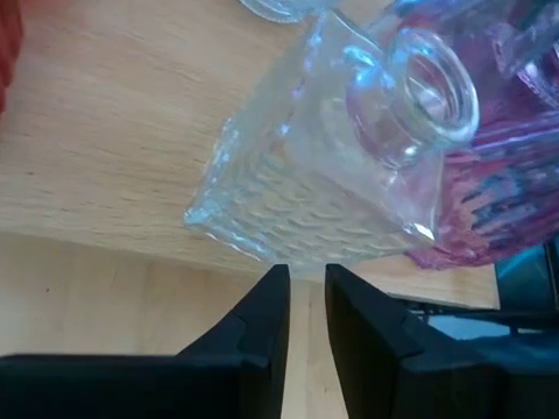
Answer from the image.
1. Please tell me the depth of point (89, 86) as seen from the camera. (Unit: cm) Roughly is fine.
13
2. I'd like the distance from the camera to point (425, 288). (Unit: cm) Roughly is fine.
19
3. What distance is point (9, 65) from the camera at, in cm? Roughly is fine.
11
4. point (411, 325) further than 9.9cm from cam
Nope
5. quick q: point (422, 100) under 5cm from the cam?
Nope
